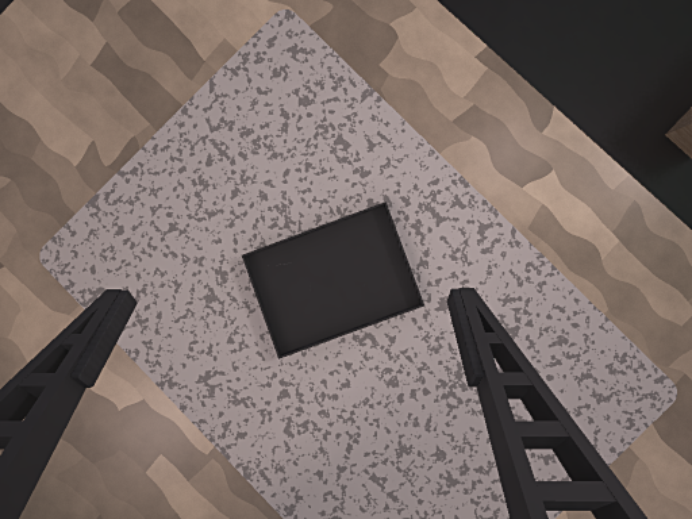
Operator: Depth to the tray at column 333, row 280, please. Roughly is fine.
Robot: 15 inches.
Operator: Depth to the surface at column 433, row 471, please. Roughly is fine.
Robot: 15 inches.
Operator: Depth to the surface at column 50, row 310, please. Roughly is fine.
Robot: 16 inches.
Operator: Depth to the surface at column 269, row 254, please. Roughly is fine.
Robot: 15 inches.
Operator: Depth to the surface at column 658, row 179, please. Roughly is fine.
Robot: 45 inches.
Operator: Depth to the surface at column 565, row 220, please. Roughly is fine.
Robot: 15 inches.
